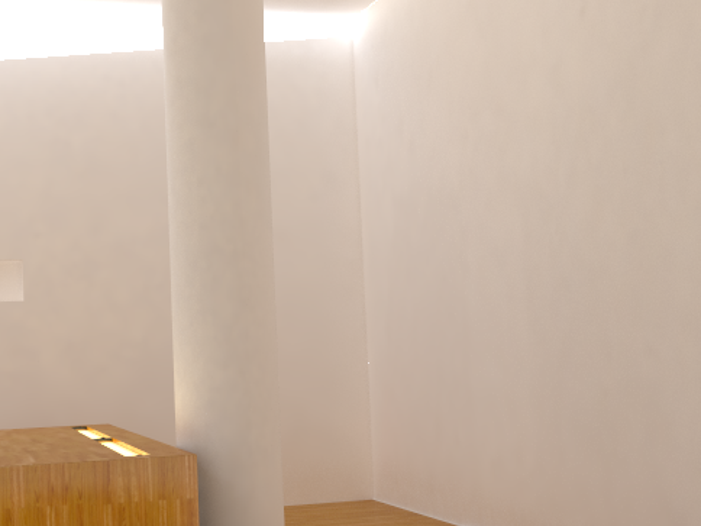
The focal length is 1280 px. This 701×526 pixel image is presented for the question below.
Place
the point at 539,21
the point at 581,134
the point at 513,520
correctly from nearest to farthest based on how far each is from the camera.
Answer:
1. the point at 581,134
2. the point at 539,21
3. the point at 513,520

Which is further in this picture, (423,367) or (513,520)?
(423,367)

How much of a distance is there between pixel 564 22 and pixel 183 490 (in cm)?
266

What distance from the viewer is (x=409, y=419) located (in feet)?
25.6

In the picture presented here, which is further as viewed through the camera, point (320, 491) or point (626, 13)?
point (320, 491)

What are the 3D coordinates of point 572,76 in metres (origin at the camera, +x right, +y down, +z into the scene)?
(0.97, -0.81, 5.59)

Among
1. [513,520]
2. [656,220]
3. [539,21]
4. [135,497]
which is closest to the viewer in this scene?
[135,497]

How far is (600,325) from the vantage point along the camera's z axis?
541 cm

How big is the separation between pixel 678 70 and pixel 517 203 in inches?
60.6

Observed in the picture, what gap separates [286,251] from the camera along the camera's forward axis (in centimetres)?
850

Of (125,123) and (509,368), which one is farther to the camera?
(125,123)

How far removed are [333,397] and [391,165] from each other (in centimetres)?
162

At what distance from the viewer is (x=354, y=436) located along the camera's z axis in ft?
28.0

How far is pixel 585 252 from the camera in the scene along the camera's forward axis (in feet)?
18.1

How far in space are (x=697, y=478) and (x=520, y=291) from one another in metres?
1.66

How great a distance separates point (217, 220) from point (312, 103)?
3.65 metres

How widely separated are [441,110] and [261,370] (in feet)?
8.35

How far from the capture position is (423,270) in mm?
7496

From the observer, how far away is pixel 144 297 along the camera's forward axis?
8219 mm

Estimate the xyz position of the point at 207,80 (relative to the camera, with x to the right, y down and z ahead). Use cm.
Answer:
(-58, -74, 516)

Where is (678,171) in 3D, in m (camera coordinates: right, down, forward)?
(1.22, -0.34, 4.79)

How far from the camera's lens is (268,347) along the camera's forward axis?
518 cm

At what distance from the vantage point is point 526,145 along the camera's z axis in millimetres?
6075
